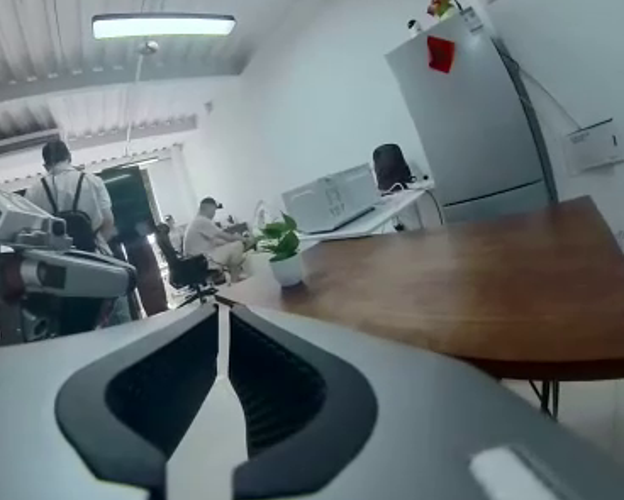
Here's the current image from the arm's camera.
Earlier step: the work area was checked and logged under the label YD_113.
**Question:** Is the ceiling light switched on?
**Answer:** Yes, the ceiling light is glowing.

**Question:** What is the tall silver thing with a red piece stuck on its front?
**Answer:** It is a refrigerator.

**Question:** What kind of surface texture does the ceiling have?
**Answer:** Corrugated, with parallel ridges

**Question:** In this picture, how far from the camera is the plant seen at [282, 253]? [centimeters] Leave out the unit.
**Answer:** 78

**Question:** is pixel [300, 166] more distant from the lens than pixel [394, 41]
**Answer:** yes

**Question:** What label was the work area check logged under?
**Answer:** YD_113

